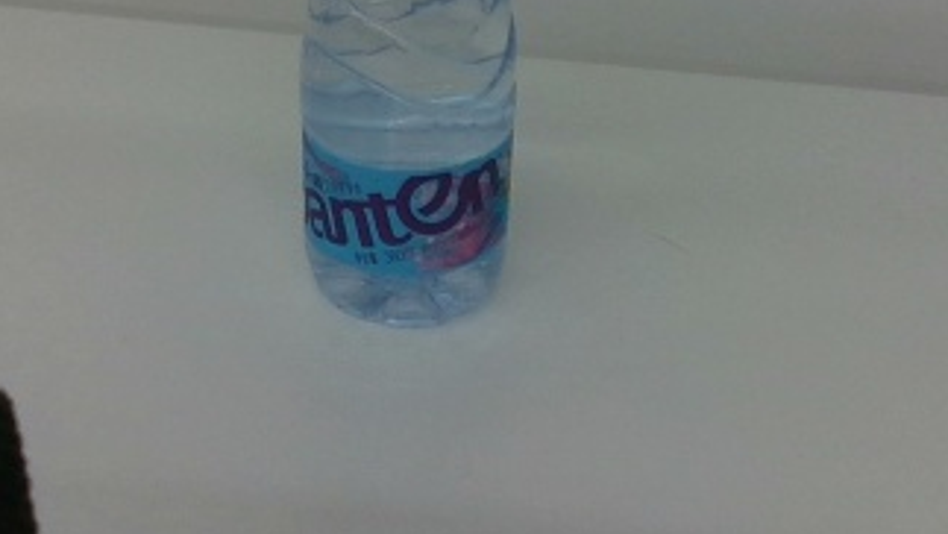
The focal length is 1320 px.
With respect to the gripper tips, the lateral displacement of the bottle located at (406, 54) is 0.032 metres to the left.
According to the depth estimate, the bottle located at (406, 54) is 0.358 metres from the camera.
